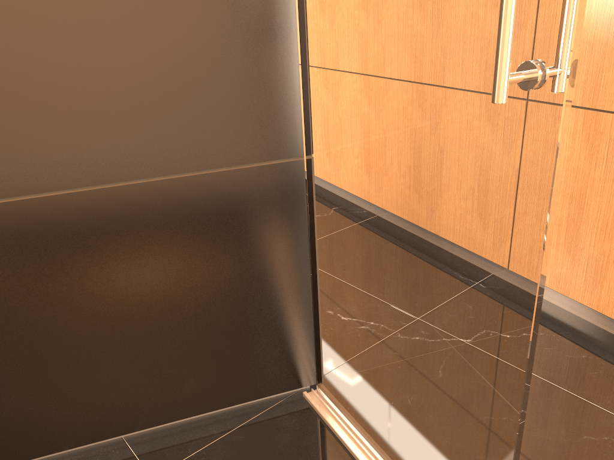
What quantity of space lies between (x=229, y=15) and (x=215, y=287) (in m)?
0.82

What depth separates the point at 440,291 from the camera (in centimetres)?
121

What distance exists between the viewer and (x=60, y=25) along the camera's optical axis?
4.30 feet

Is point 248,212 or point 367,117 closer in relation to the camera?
point 367,117

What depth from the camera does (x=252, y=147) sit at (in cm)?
158

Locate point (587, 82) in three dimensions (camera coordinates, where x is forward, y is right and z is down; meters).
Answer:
(2.05, 1.09, -0.57)

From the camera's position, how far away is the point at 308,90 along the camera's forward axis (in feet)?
4.98

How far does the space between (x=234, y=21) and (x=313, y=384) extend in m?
1.35

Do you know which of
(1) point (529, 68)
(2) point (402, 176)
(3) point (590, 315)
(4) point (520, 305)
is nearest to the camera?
(1) point (529, 68)

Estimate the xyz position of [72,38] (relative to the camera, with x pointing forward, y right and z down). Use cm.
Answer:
(133, -59, -48)

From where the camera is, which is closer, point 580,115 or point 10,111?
point 10,111

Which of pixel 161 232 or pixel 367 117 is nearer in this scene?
pixel 367 117

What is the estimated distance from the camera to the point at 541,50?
0.84 m

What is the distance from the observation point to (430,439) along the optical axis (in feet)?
4.57

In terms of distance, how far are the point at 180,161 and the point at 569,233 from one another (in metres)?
1.69

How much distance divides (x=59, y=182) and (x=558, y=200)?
77.0 inches

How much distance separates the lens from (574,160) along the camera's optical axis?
2183 millimetres

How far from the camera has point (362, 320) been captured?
5.12ft

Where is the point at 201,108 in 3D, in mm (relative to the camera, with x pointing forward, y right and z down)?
(1494, -297, -343)

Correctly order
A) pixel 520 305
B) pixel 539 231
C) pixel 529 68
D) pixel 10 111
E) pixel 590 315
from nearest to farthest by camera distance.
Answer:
pixel 529 68 < pixel 539 231 < pixel 520 305 < pixel 10 111 < pixel 590 315

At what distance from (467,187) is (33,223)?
3.77ft

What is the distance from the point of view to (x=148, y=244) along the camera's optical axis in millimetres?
1588

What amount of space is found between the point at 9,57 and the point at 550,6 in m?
1.21
